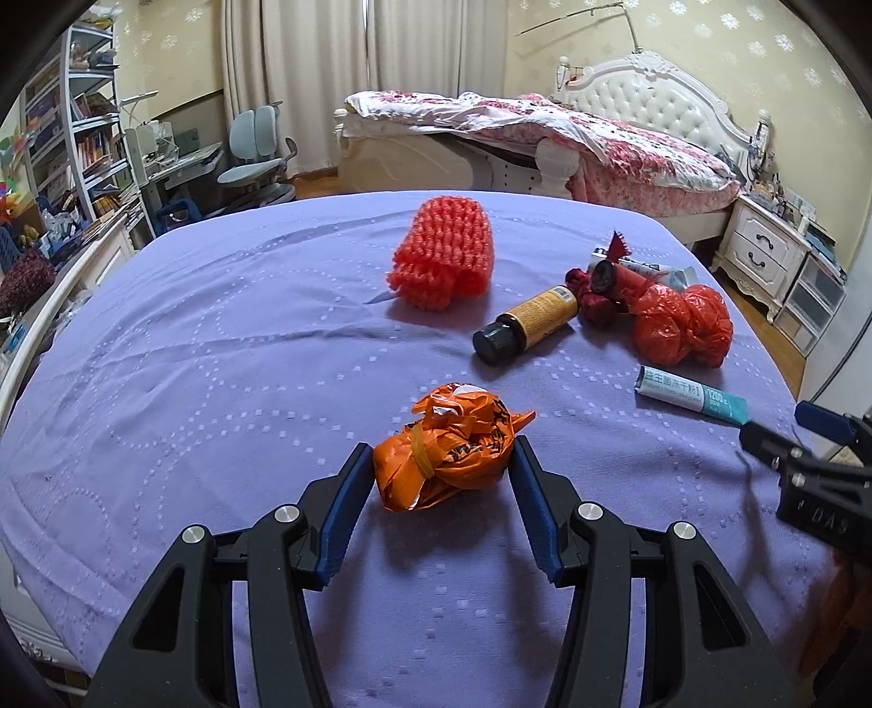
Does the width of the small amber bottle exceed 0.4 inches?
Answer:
yep
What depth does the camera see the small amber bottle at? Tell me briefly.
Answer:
Around 6.7 inches.
